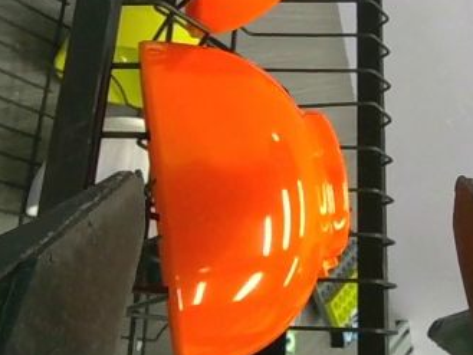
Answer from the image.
### If you measured the orange bowl located at (236, 176) with a tape, what would you get along its longest side? Roughly is fine. Spell it out.
nine centimetres

### How far away from the viewer does the orange bowl located at (236, 176) sit? Roughly is fine. Spell it out.
seventeen centimetres

